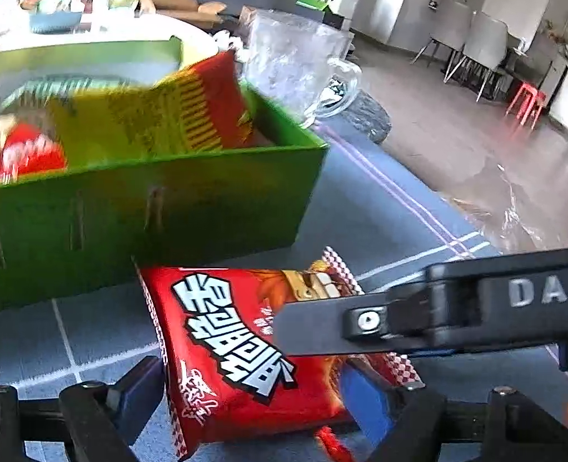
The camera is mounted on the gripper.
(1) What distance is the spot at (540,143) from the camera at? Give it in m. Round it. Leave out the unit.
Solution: 3.7
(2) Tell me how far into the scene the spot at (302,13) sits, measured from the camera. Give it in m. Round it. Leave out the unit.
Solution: 2.6
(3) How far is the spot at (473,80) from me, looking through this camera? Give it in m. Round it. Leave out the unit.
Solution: 4.1
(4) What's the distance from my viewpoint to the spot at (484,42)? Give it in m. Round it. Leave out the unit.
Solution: 3.5
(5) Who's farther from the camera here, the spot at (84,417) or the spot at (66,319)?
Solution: spot at (66,319)
